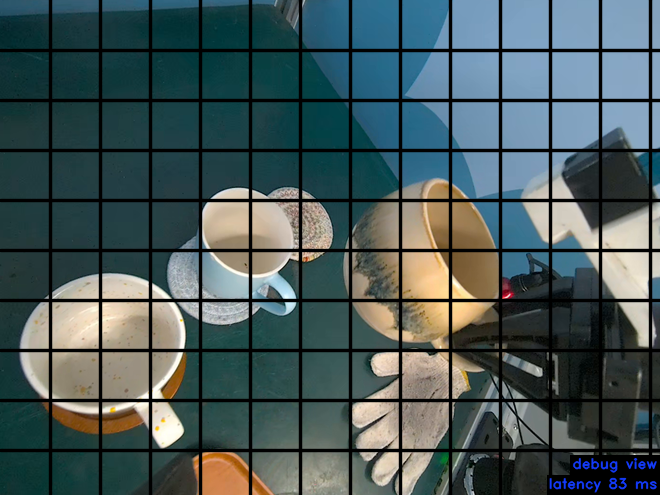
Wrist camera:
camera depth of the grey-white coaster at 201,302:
34.5 centimeters
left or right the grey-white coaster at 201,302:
left
